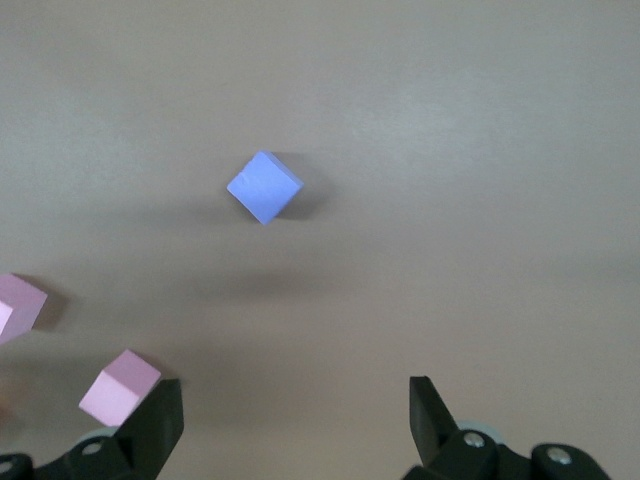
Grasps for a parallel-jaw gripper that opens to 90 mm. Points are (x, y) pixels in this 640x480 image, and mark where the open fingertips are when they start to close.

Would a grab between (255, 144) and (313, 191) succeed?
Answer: Yes

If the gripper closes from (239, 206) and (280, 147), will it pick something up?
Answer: Yes

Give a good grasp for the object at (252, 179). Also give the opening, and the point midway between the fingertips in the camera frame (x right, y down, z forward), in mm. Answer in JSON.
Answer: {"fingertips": [[244, 160], [294, 210]], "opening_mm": 82, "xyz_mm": [-62, -65, 451]}

